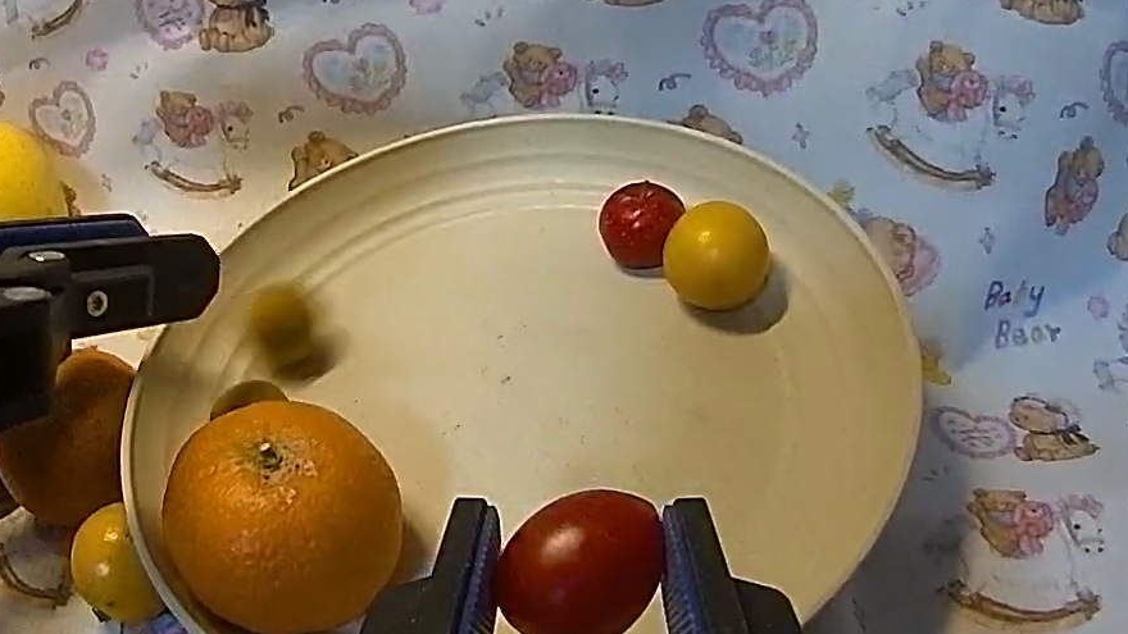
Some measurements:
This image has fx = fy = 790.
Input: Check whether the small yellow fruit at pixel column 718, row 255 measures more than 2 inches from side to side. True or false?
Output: False
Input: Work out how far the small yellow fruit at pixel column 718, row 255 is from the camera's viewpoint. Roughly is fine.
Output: 8 inches
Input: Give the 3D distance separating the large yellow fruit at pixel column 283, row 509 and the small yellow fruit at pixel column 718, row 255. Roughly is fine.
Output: 5 inches
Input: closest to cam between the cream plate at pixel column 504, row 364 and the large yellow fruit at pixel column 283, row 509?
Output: The large yellow fruit
